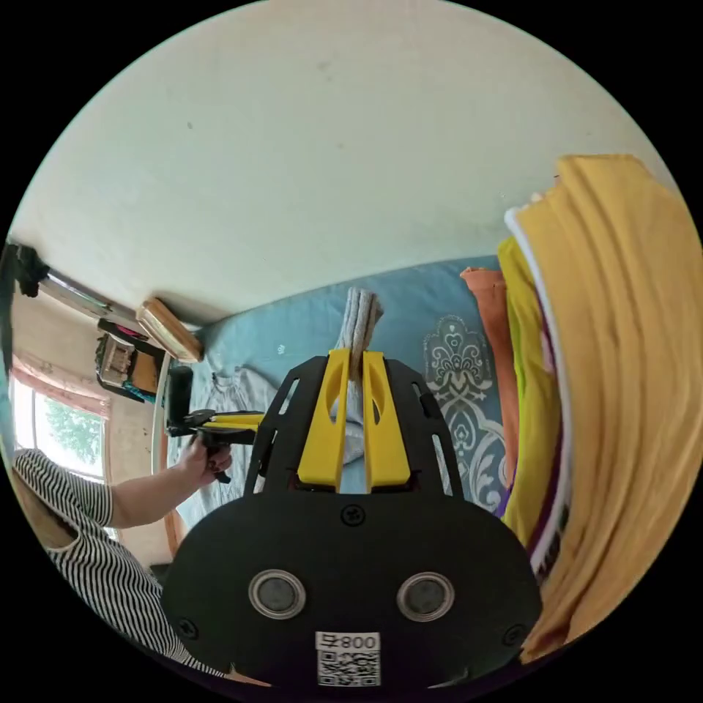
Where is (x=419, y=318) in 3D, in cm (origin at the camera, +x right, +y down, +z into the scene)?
(14.1, -8.3, 41.7)

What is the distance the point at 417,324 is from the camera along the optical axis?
41.5cm

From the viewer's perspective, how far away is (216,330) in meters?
0.898

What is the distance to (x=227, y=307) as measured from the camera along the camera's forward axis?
0.781 meters

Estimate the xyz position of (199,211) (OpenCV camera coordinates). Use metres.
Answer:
(-0.350, -0.330, 0.315)

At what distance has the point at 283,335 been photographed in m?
0.607

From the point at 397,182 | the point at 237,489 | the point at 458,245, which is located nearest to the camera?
the point at 397,182

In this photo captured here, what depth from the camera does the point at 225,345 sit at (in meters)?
0.804

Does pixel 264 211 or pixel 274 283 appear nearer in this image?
pixel 264 211

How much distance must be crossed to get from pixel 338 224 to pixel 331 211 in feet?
0.115

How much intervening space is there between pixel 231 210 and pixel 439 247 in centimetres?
46.2

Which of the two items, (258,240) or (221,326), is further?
(221,326)

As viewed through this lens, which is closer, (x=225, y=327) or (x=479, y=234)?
(x=479, y=234)

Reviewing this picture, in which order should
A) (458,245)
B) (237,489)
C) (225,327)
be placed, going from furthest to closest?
(225,327) → (237,489) → (458,245)

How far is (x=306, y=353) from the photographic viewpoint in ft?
1.763

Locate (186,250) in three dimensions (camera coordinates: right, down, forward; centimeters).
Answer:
(-48.5, -31.0, 42.7)

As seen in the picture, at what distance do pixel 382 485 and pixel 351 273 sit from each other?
540 mm

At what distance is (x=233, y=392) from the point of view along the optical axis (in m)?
0.655

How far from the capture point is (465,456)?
30.5cm

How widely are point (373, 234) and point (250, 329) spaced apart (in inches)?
22.40

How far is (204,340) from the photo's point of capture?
955 millimetres

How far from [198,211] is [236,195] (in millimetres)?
119

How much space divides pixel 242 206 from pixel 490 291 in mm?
512
